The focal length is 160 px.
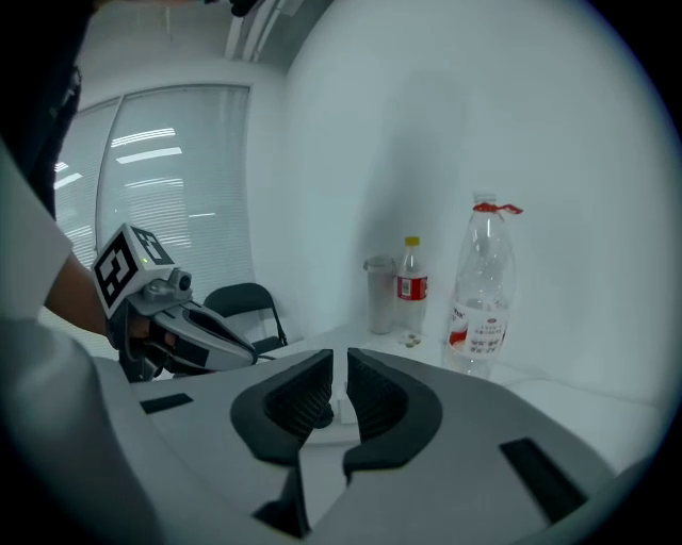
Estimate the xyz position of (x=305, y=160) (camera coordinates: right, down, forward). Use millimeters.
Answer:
(-158, -486, 619)

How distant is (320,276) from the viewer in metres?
0.646

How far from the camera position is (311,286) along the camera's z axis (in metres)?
0.709

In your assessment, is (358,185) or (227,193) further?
(227,193)

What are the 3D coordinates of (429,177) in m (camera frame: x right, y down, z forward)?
(0.178, -0.187, 0.272)

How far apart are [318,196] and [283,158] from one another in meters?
0.424

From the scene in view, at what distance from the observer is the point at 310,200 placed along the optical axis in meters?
0.624

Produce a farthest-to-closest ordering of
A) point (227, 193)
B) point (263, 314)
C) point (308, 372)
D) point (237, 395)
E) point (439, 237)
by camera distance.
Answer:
1. point (263, 314)
2. point (227, 193)
3. point (439, 237)
4. point (308, 372)
5. point (237, 395)

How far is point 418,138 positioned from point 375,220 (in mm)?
219

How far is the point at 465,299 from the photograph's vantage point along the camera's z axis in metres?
0.214

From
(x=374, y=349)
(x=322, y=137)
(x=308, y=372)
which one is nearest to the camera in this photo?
(x=308, y=372)

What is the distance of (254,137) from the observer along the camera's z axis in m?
0.841

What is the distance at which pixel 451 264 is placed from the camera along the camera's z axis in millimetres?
277

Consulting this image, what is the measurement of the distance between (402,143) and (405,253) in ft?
0.849

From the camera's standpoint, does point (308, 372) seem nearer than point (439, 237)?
Yes

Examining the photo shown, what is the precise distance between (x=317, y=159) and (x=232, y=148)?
787mm

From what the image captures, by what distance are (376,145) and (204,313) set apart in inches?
19.56

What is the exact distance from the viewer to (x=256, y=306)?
38.43 inches

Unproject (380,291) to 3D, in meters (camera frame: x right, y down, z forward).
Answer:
(0.094, 0.049, 0.371)

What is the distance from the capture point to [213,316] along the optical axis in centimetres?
15.9

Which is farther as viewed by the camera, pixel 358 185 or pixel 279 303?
pixel 279 303

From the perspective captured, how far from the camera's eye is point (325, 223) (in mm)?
569

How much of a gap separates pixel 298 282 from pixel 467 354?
0.726 metres
